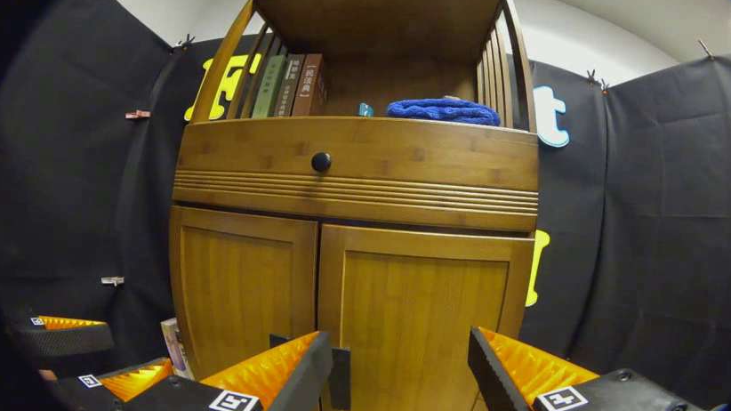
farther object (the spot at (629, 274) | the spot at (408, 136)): the spot at (629, 274)
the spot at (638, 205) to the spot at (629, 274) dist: 28.3 cm
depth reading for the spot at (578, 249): 81.4 cm
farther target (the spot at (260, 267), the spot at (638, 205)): the spot at (638, 205)
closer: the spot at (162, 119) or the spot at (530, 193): the spot at (530, 193)
